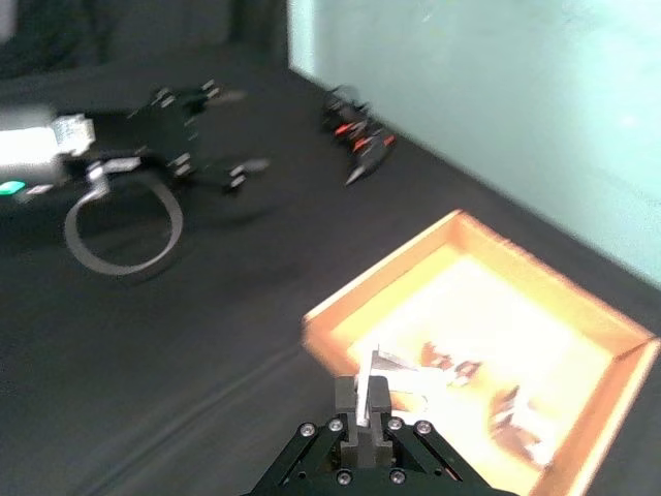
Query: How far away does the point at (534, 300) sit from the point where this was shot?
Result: 0.385 m
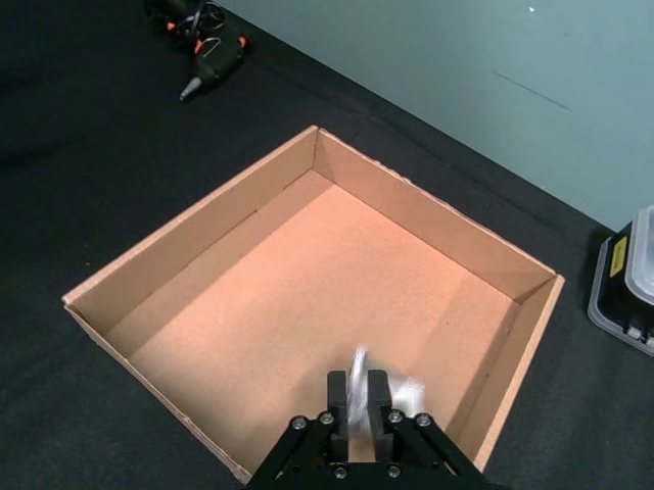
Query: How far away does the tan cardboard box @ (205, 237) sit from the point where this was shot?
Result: 0.256 m
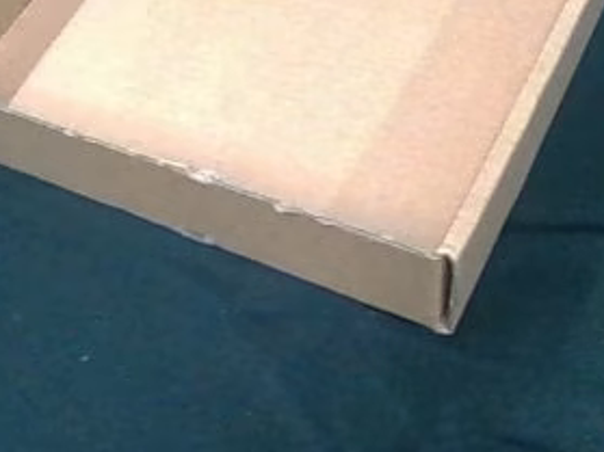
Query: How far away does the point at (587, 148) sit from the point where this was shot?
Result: 0.262 m
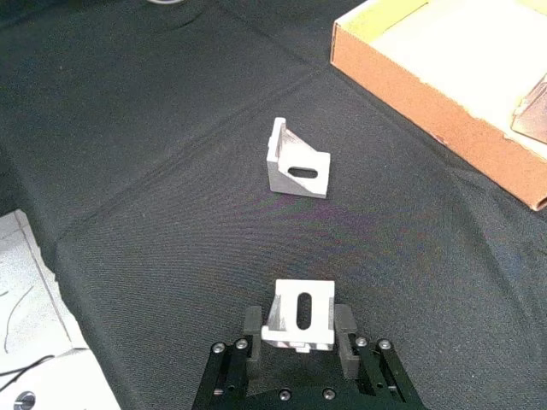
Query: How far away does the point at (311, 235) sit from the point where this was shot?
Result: 0.227 m
